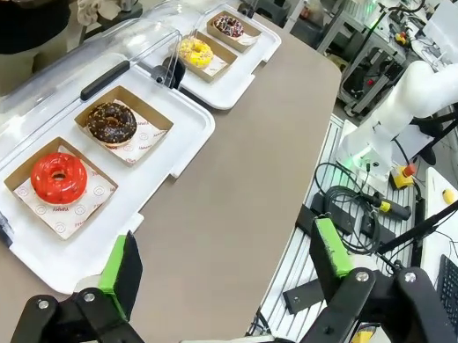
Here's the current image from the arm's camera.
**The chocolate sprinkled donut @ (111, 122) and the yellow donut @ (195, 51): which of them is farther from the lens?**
the yellow donut

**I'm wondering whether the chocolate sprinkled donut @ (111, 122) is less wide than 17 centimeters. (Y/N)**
Y

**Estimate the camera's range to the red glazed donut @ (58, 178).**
49.0 centimeters

